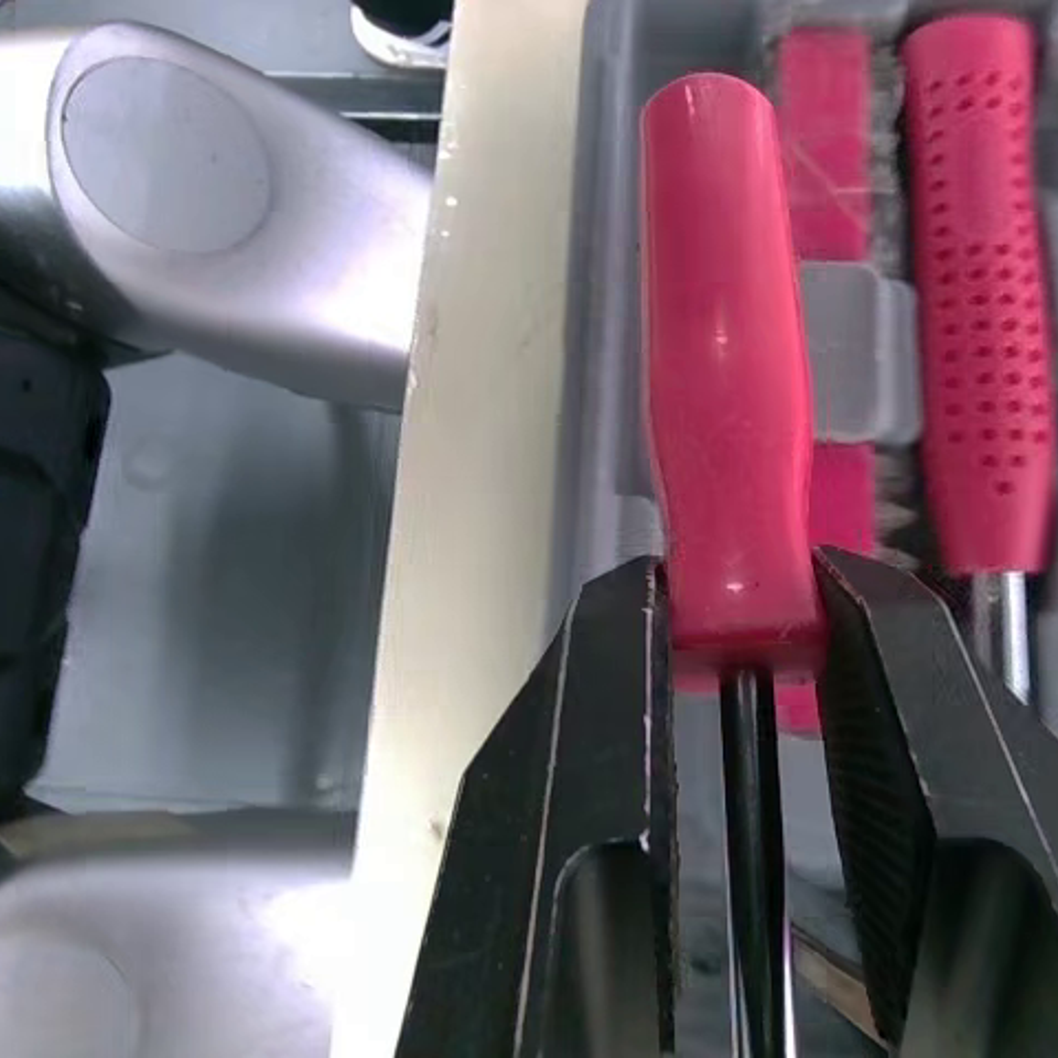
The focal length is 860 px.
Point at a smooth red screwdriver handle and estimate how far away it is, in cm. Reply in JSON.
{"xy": [726, 386], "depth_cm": 9.7}
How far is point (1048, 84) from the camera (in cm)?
15.6
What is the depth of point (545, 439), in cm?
16.1
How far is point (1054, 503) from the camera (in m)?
0.139
